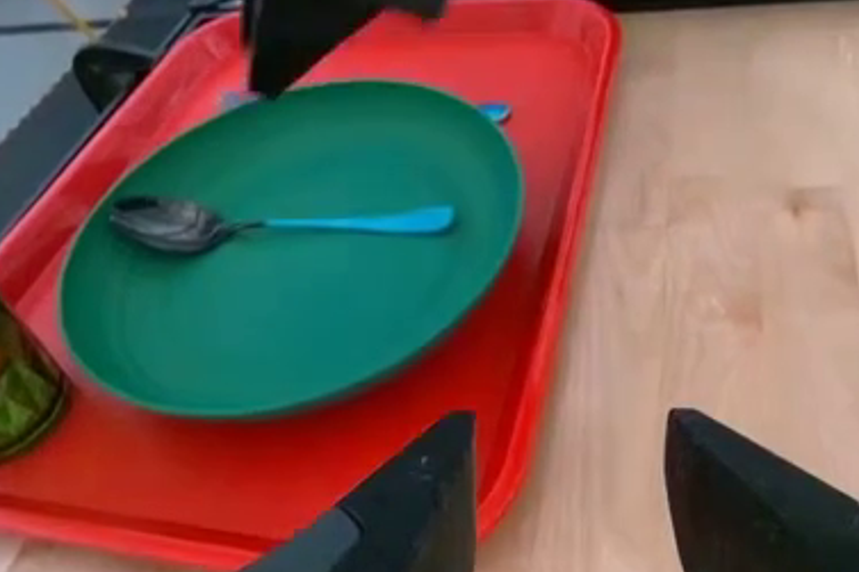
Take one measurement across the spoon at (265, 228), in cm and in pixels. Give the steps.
Physical span ≈ 18.9 cm
Opposite edges: (112, 223), (438, 234)
Span in pixels = sqrt((438 - 112)^2 + (234 - 223)^2) = 326 px
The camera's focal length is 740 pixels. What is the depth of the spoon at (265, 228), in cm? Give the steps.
Depth = focal length * physical span / span in pixels = 740 * 18.9 / 326 = 42.9 cm
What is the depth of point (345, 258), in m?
0.416
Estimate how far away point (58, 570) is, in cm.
32.5
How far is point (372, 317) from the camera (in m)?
0.382
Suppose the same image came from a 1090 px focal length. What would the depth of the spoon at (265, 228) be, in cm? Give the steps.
Depth = focal length * physical span / span in pixels = 1090 * 18.9 / 326 = 63.2 cm
